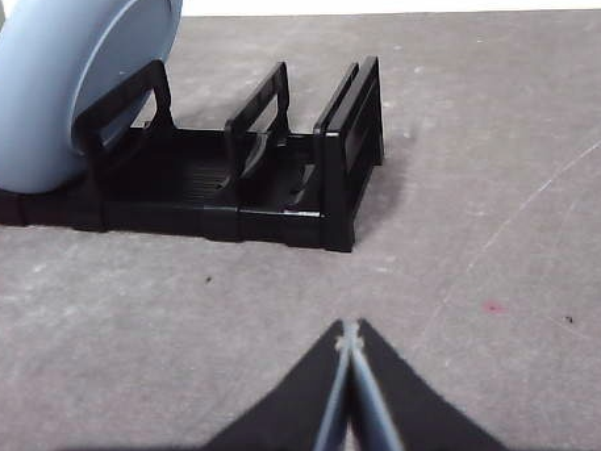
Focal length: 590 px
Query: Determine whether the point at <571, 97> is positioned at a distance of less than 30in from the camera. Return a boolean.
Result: True
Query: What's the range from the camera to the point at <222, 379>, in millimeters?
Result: 283mm
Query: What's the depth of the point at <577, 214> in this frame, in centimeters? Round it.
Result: 35cm
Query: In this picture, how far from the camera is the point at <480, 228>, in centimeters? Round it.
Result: 35cm
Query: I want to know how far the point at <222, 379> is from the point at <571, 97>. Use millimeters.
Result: 377mm
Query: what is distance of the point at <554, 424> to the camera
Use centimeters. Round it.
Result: 24cm
